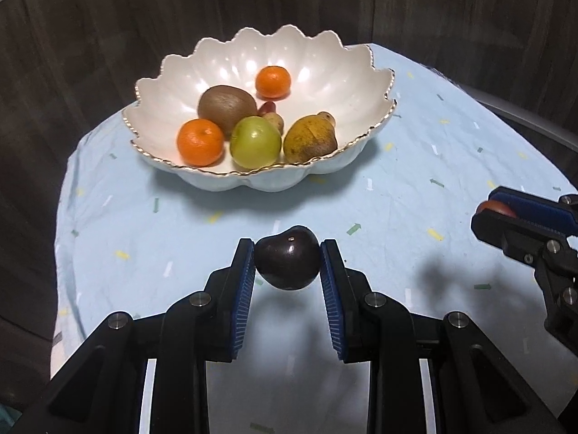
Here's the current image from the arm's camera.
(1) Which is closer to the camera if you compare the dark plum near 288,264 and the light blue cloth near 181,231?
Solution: It's the dark plum.
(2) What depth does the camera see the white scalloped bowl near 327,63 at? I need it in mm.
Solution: Its depth is about 346 millimeters.
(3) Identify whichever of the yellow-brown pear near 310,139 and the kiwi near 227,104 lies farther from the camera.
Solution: Farther: the kiwi
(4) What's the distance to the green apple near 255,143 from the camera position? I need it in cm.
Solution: I'd estimate 23.5 centimeters.
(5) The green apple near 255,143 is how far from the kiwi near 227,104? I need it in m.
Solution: It comes to 0.062 meters.
